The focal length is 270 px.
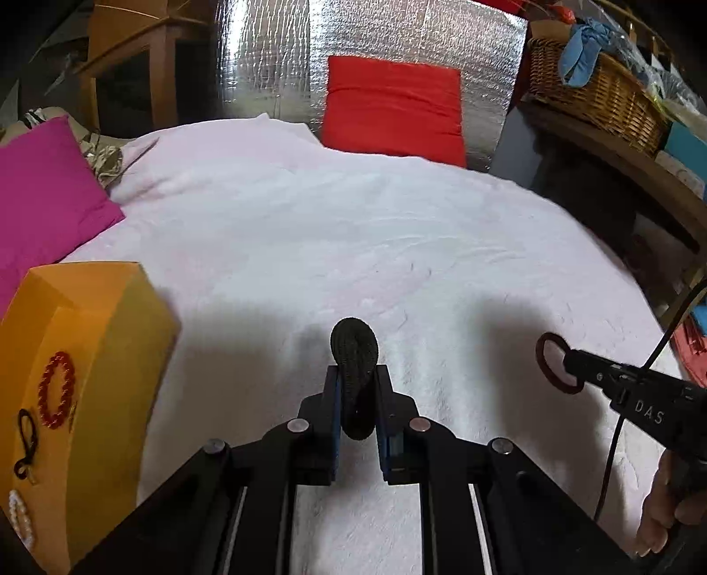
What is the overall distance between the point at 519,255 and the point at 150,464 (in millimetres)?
405

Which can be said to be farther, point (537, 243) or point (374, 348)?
point (537, 243)

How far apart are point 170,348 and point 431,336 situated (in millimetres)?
196

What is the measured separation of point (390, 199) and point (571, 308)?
0.269 meters

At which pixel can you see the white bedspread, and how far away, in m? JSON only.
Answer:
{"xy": [309, 248], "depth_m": 0.252}

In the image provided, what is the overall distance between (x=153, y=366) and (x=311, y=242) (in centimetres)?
18.2

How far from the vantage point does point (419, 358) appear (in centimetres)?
18.0

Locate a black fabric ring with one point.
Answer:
(355, 354)

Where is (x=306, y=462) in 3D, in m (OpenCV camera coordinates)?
(-0.013, 0.045, 0.067)

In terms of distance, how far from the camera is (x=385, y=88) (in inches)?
22.65

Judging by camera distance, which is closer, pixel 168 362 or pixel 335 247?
pixel 168 362

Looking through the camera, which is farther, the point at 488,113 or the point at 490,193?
the point at 488,113

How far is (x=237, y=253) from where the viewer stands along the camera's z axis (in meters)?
0.244

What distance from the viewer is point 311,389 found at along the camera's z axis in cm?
16.2

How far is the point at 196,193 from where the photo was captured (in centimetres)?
35.7

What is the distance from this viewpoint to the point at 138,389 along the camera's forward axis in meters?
0.120

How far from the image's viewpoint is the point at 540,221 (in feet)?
1.268

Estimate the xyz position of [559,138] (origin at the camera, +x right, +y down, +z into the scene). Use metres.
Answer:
(0.752, -0.603, 0.631)

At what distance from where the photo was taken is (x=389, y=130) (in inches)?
23.16
